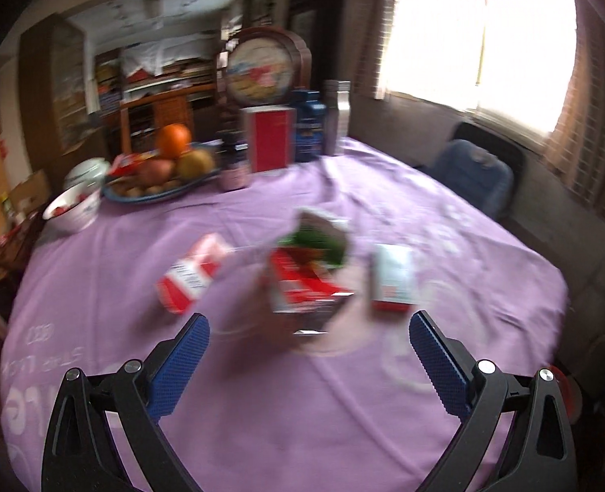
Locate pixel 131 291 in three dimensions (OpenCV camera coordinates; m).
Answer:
(-0.221, 0.058, 0.260)

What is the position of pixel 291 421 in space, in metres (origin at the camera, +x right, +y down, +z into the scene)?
(-0.011, 0.148, 0.170)

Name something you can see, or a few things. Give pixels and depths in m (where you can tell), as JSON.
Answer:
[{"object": "red box", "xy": [269, 139], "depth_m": 0.498}, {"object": "white bowl", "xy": [71, 209]}, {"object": "fruit plate", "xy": [161, 189], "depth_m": 0.436}, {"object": "blue container", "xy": [309, 125], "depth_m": 0.534}, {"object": "purple tablecloth", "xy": [309, 410], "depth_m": 0.179}, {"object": "steel bottle", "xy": [337, 117], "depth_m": 0.575}]

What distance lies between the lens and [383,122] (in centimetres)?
139.7

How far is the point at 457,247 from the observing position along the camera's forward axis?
358 millimetres

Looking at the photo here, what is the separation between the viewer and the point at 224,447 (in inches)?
5.70

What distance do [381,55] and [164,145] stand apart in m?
1.247

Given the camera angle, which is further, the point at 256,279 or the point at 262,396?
the point at 256,279

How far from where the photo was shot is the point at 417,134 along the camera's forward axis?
1.216 meters

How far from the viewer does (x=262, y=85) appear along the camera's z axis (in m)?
0.537

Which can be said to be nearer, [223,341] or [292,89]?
[223,341]

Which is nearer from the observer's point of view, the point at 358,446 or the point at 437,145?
the point at 358,446

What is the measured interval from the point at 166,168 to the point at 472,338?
23.31 inches

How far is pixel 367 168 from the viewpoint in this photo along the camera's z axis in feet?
1.925

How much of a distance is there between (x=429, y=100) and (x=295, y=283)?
136.6cm

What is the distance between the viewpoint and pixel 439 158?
1.050 meters

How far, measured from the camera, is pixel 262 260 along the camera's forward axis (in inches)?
12.66

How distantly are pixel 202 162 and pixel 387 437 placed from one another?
1.758ft
